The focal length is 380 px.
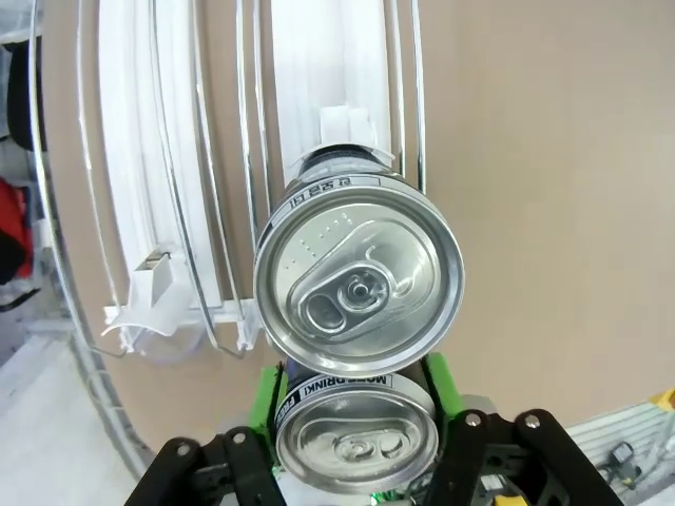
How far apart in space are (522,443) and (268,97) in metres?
0.21

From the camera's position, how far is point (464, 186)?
23.5cm

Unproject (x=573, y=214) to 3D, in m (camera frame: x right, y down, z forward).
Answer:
(0.168, -0.043, 0.245)

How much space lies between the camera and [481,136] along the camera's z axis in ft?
0.73

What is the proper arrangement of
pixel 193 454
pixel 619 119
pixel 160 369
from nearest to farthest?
pixel 193 454 < pixel 619 119 < pixel 160 369

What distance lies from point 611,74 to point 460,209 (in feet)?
0.53

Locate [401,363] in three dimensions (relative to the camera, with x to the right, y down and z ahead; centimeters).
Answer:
(1.6, 2.5, 10.4)

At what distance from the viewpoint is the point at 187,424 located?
300mm

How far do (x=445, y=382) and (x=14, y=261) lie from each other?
1391 millimetres

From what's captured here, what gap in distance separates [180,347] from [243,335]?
2.14 inches

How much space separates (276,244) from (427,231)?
37mm

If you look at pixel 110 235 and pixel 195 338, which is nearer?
pixel 110 235

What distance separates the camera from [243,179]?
0.733ft

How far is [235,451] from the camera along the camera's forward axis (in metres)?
0.09

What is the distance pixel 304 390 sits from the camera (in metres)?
0.11

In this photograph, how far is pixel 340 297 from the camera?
96mm

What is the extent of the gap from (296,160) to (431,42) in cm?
11.1

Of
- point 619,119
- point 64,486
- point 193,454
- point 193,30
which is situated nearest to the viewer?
point 193,454

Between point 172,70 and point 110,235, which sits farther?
point 110,235

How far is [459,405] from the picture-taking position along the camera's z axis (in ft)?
0.36

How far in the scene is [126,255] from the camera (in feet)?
0.76

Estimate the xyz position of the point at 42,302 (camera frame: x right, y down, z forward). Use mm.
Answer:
(-1263, 122, 1238)

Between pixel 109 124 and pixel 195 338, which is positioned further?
pixel 195 338
